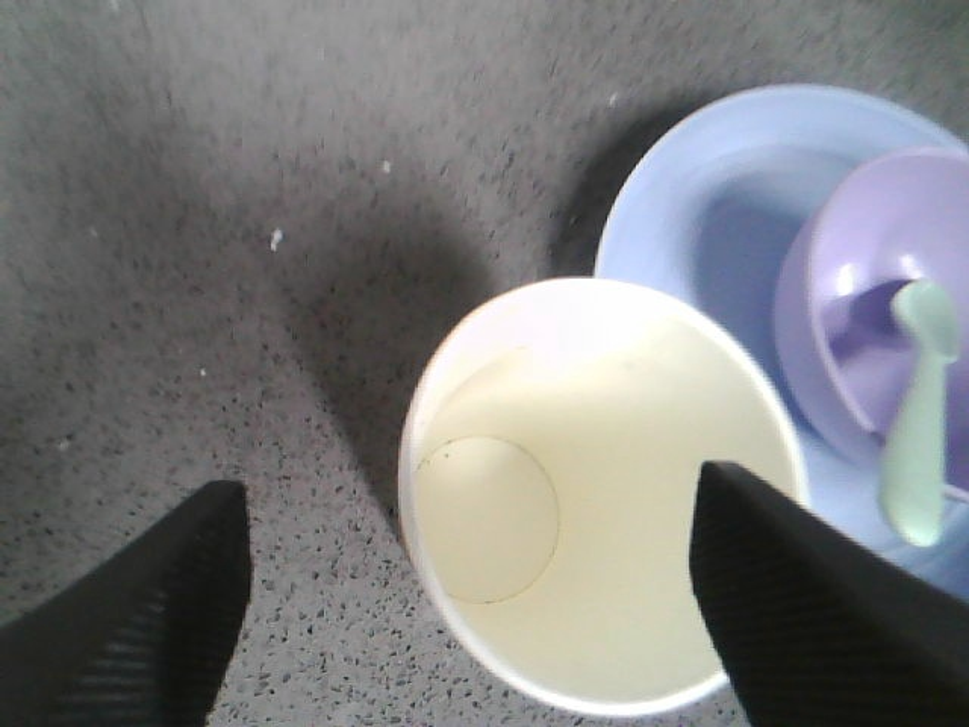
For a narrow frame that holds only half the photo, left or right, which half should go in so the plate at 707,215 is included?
right
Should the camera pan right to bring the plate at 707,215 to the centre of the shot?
yes
